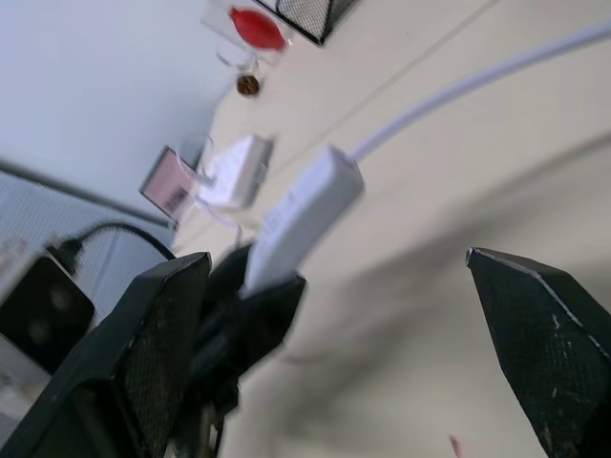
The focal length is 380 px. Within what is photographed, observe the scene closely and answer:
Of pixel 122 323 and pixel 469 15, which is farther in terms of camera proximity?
pixel 469 15

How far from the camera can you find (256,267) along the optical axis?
0.451 feet

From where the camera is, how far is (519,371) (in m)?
0.077

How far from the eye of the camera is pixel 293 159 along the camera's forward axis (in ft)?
1.260

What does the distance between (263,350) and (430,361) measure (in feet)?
0.241

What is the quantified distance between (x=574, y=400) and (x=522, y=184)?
11.3cm

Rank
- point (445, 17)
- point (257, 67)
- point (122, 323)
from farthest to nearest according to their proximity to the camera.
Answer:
point (257, 67) > point (445, 17) > point (122, 323)

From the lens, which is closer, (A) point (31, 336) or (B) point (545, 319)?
(B) point (545, 319)

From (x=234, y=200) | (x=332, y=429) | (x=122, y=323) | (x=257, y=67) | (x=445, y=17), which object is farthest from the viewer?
(x=257, y=67)

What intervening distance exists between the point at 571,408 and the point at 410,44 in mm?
268

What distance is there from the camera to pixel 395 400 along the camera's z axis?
0.559 feet

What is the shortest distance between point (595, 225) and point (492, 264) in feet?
0.221

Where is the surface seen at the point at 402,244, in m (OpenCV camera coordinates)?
(0.054, 0.008, 0.200)

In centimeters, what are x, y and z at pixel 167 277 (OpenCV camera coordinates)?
(-2.7, 1.0, 7.6)

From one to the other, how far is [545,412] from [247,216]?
38.6 cm

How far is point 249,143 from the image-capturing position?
0.435 metres

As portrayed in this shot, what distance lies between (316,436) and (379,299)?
3.30 inches

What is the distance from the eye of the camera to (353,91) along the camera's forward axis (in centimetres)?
32.3

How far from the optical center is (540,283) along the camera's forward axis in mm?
70

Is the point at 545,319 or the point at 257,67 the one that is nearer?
the point at 545,319

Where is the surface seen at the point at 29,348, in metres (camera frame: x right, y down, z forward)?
(-0.099, 0.044, 0.135)

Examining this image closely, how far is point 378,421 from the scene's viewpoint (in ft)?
0.573

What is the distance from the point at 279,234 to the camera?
13.2 centimetres
